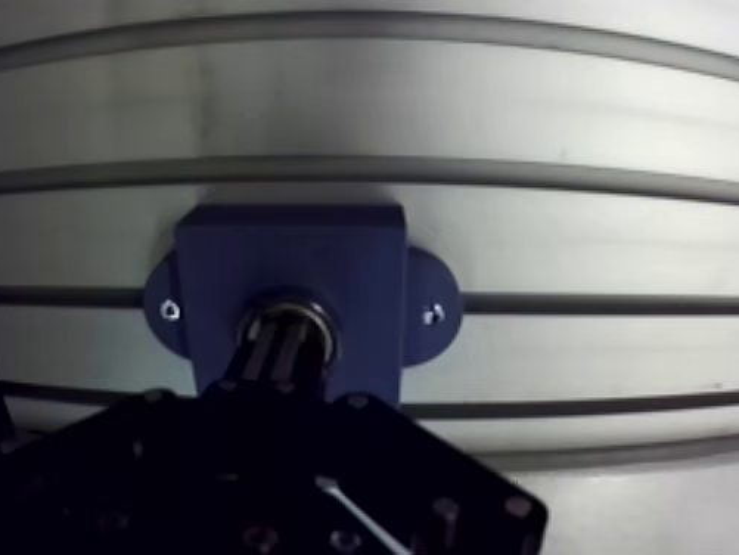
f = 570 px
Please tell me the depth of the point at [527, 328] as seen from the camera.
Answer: 21.5 centimeters
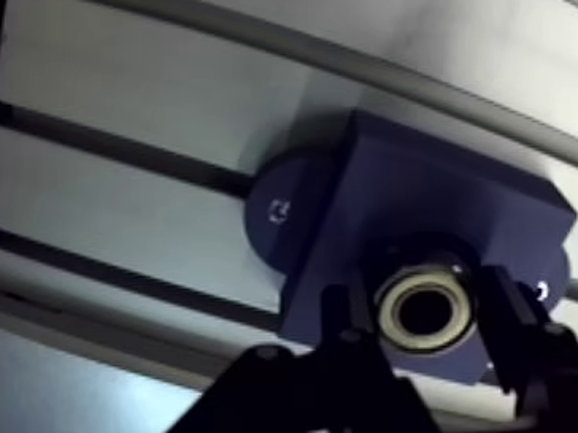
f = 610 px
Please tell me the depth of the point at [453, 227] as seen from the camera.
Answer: 17.8 centimeters
